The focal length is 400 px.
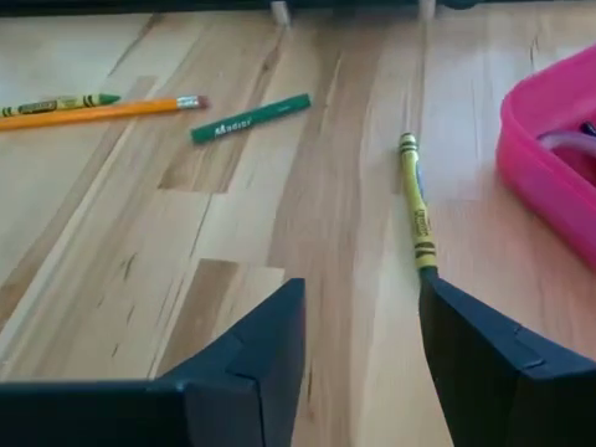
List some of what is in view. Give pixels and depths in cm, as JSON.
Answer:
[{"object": "short green crayon", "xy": [55, 106], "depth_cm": 28.9}, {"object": "green pencil", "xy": [251, 119], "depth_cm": 24.7}, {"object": "yellow-green crayon", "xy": [416, 217], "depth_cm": 18.8}, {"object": "orange pencil", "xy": [80, 114], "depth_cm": 28.1}]

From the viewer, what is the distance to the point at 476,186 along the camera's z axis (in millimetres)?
195

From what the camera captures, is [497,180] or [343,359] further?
[497,180]

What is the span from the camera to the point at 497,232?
0.179m

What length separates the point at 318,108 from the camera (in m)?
0.246

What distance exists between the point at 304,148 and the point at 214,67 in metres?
0.110

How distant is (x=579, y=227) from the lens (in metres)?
0.162

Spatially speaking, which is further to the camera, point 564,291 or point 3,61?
point 3,61

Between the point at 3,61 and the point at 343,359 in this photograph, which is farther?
the point at 3,61

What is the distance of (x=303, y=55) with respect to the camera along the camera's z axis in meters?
0.279

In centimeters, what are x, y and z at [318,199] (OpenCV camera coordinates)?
(1.1, -1.2, 20.8)

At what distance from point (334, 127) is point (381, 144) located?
3.1 centimetres

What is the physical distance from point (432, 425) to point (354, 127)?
0.517ft

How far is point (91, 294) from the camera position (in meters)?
0.202

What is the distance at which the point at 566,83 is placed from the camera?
0.193 metres

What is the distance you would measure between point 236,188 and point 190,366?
0.546ft

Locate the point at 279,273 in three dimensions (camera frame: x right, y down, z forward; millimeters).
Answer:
(-8, 23, 189)

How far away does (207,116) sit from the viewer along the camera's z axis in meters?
0.261
